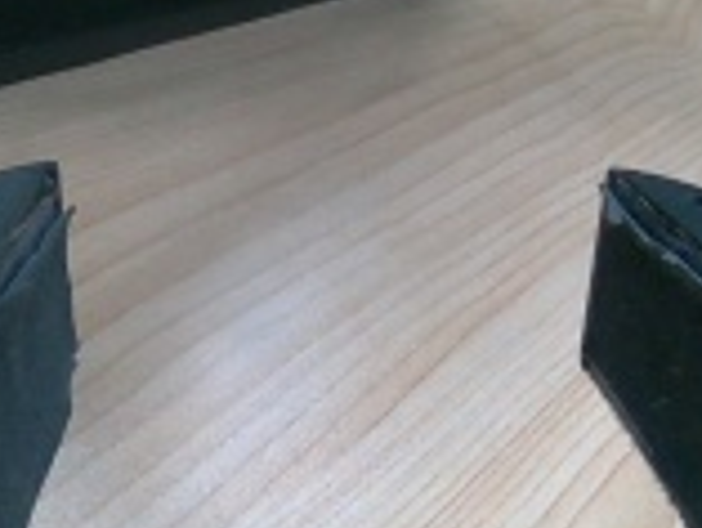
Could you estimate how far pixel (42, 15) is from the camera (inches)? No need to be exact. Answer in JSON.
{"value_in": 10}
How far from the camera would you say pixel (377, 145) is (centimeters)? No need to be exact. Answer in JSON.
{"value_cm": 29}
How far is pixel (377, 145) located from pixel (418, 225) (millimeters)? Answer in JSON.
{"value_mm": 32}
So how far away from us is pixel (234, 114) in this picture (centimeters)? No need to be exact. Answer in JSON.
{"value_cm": 27}
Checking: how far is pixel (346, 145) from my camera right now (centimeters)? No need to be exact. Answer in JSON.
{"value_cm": 29}
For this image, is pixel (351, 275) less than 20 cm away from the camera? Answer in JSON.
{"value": false}
